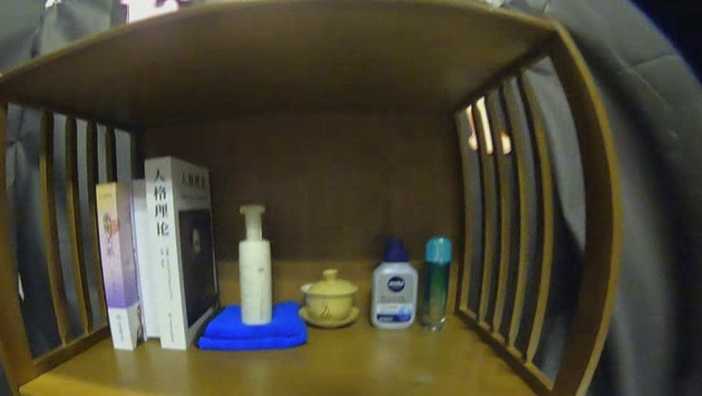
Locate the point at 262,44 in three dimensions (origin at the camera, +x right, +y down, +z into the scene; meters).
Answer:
(-0.071, -0.182, 0.334)

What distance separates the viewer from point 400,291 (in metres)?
0.487

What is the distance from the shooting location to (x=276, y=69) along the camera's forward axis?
1.332 ft

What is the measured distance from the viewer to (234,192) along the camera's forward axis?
0.577 m

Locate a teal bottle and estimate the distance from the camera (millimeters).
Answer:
[438,283], 489 millimeters

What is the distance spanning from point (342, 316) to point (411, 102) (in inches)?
14.94

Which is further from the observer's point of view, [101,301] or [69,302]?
[101,301]

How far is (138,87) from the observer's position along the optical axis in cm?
37.5

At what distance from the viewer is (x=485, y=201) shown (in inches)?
19.03

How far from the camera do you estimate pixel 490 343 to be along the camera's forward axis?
41.3cm

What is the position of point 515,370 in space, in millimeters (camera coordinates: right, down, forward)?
(198, 189, 331)

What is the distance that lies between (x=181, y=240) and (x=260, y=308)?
0.152m

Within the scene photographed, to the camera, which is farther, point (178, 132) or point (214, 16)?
point (178, 132)

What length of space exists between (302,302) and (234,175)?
0.864 feet

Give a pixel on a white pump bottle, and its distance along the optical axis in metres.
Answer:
(255, 266), 0.463 metres

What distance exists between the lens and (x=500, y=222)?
1.463ft

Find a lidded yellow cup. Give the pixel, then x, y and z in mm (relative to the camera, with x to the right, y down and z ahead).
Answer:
(330, 298), at (-25, 152, 474)

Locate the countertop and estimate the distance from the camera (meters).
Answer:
[285, 387], 0.294 meters

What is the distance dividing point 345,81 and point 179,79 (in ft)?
0.674

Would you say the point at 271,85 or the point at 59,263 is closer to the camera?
the point at 59,263

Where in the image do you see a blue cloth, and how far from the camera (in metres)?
(254, 337), 0.395 metres

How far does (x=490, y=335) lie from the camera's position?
0.420 metres
